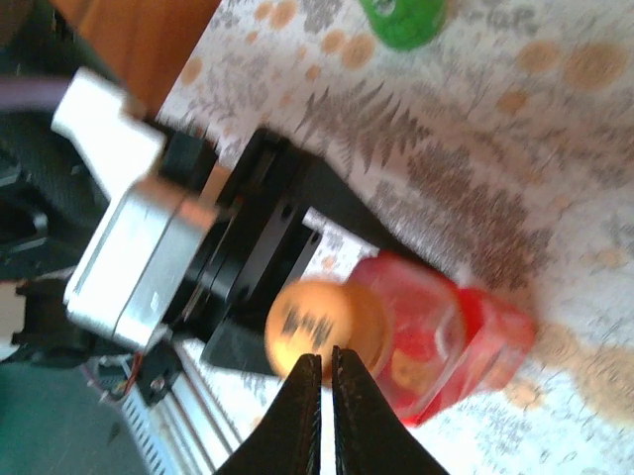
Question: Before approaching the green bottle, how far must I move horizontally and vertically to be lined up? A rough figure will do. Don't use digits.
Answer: right by three inches; up by four inches

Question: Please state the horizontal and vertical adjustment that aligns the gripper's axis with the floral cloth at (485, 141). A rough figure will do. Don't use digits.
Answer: right by five inches; up by zero inches

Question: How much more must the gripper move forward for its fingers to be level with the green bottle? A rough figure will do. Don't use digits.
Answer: twelve inches

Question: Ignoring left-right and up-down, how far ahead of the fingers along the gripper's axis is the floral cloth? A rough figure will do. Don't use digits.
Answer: ten inches

